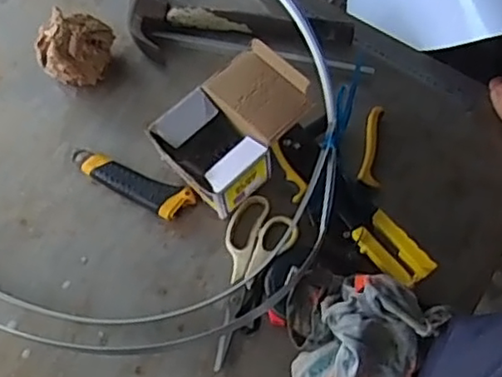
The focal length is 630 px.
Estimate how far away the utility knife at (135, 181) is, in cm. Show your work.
Opposite edges: (72, 159), (194, 205)
True size parallel to the image plane ≈ 15.1 cm
Apparent size = √((194 − 72)² + (205 − 159)²) = 130 px
Depth = focal length × true size ÷ apparent size = 630 × 15.1 ÷ 130 = 73.2 cm
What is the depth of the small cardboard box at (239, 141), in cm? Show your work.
Opposite edges: (181, 177), (299, 70)
True size parallel to the image plane ≈ 18.4 cm
Apparent size = √((299 − 181)² + (177 − 70)²) = 159 px
Depth = focal length × true size ÷ apparent size = 630 × 18.4 ÷ 159 = 72.9 cm
